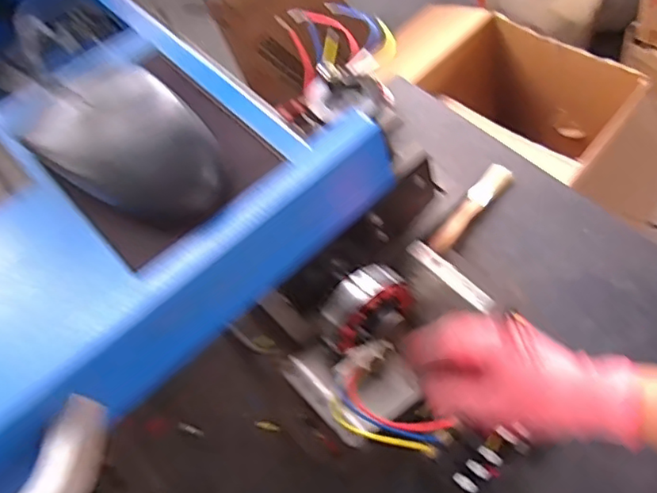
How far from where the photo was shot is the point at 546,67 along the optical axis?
120.2 cm

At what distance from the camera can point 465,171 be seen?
2.311ft

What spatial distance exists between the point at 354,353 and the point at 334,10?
529 mm

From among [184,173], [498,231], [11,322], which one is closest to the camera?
[184,173]

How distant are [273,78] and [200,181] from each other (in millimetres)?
1244

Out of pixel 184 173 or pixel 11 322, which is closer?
pixel 184 173

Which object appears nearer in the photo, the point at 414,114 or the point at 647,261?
the point at 647,261

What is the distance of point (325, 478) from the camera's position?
0.567 meters

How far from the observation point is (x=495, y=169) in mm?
674

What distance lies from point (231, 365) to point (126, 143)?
1.328 feet

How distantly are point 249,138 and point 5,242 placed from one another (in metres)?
0.140

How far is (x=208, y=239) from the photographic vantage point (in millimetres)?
295

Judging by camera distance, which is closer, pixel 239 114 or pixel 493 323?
pixel 239 114

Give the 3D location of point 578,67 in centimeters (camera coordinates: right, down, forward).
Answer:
(53.7, -38.7, 115.1)

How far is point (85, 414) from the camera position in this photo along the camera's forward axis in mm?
269

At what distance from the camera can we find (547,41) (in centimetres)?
115.5

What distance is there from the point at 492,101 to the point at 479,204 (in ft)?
2.480

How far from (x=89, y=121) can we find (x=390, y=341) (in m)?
0.362

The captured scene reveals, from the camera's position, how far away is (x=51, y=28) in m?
0.441

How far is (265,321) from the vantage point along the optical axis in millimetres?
675

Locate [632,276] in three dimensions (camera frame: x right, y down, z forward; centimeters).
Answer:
(33.1, 3.4, 58.0)

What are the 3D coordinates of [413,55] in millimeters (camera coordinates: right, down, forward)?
(205, -457, 1353)

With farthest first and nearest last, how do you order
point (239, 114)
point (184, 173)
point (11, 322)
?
point (11, 322) > point (239, 114) > point (184, 173)
